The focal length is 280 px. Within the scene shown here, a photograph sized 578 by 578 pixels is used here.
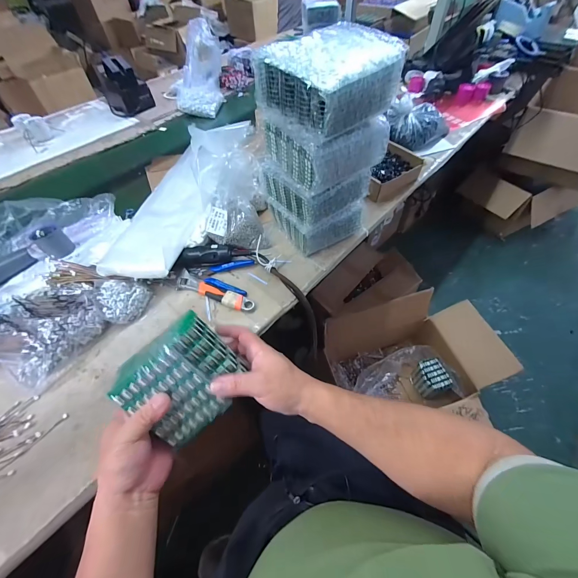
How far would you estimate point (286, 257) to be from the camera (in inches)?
23.91

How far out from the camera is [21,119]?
2.914 feet

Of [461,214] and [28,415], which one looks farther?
[461,214]

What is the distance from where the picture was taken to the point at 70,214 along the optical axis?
2.232 feet

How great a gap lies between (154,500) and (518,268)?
5.802 feet

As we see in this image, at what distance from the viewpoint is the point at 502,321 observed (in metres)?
1.24

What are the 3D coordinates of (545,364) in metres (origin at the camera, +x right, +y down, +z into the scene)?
(1.014, 0.300, 1.114)

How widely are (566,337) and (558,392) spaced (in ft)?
0.96

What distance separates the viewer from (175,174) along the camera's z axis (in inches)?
26.96

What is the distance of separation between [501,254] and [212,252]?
5.100 feet

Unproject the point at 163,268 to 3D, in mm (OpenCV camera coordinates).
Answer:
(-222, -37, 498)

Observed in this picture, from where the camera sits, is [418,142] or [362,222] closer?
[362,222]

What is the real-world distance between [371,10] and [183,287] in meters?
1.98

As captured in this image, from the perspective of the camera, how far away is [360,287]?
1.18 meters

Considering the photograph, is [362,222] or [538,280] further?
[538,280]

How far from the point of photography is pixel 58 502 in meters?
0.36

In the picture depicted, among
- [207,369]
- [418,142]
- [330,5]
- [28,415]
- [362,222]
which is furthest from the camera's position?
[330,5]

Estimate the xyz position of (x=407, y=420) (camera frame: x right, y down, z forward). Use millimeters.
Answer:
(137, 151, 325)

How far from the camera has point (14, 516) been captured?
358 millimetres

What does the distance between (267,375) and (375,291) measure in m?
0.92

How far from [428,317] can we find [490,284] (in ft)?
1.78

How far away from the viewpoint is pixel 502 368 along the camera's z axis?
890 millimetres

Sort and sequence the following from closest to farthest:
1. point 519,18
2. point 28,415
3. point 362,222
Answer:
point 28,415
point 362,222
point 519,18
